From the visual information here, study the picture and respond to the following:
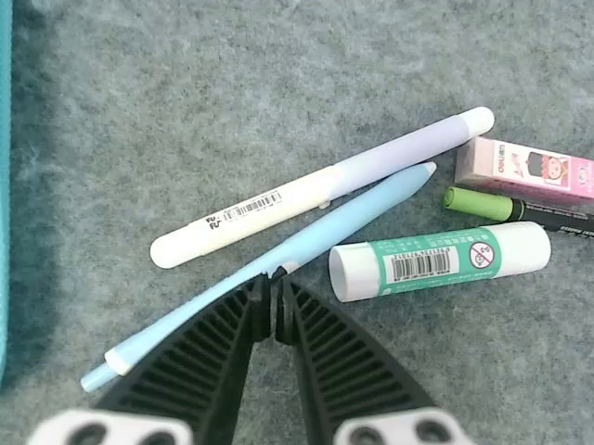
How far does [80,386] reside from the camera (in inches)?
5.30

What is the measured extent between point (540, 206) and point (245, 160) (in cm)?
12.2

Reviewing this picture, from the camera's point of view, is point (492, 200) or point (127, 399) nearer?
point (127, 399)

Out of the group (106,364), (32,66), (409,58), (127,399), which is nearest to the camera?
(127,399)

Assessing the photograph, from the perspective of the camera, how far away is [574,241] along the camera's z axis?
18.1 cm

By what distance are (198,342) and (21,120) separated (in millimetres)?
111

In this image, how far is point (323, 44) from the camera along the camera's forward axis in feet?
0.586

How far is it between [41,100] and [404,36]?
0.488 ft

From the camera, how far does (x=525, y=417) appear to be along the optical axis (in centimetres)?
16.1

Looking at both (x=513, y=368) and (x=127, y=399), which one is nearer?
(x=127, y=399)

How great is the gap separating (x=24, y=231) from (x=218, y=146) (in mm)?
72

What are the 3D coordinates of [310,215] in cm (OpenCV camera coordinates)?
(0.2, -0.3, 16.1)

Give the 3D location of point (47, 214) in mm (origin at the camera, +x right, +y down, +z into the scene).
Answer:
(-88, -3, 143)

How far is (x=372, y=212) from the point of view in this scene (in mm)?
158

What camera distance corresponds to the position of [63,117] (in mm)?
152

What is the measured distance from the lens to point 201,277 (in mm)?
149

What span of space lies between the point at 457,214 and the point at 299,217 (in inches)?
2.61

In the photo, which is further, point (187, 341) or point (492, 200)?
point (492, 200)

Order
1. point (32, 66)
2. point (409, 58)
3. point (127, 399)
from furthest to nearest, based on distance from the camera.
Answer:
point (409, 58), point (32, 66), point (127, 399)

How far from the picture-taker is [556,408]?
164mm

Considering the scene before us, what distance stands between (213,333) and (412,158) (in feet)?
0.341

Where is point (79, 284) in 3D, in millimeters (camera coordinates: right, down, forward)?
(-76, 21, 141)

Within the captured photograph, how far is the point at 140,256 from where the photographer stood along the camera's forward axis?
14.6cm
